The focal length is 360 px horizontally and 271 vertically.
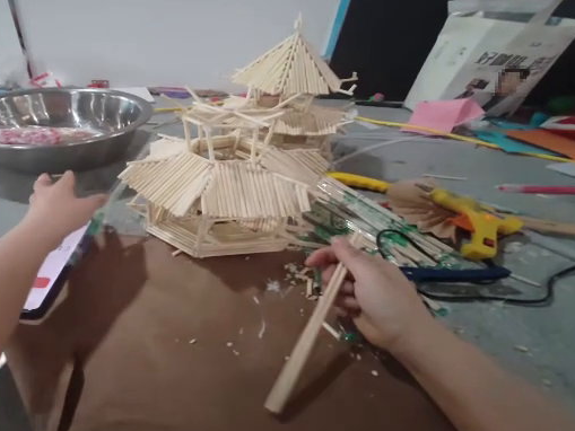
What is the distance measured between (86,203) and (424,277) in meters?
0.353

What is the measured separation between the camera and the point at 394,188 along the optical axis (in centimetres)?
58.9

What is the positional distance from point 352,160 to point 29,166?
560mm

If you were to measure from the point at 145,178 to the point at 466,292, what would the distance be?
36.7 centimetres

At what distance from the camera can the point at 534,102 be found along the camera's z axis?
110.8cm

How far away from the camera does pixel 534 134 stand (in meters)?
0.875

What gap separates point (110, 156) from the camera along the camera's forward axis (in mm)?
529

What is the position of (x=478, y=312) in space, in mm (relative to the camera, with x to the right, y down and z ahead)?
(170, 119, 432)

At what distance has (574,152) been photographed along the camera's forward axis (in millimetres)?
837

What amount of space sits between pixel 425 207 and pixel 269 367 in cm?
35.3

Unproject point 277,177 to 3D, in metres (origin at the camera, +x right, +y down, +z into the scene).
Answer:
(-0.012, -0.051, 0.365)

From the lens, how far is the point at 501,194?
2.168 feet

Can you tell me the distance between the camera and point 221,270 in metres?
0.398

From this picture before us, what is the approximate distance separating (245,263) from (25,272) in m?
0.230

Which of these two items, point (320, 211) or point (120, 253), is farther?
point (320, 211)

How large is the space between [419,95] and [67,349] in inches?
38.41

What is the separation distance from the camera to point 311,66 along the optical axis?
501mm

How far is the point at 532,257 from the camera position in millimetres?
525

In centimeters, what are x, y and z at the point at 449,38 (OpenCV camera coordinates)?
(33.9, -51.6, 84.8)
